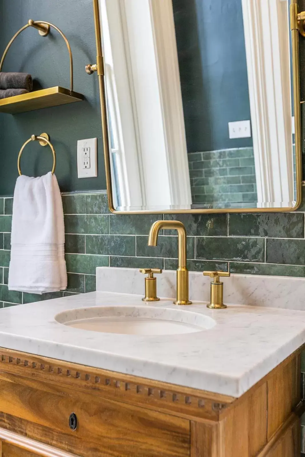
The image puts the white hand towel @ <37, 236> at a depth of 199 centimeters.
The image puts the brass towel ring @ <43, 142> at a depth of 206 centimeters.
The image puts the brass faucet at a depth of 168 centimeters.
The image puts the faucet handle lever @ <217, 290> at a depth of 164 centimeters.
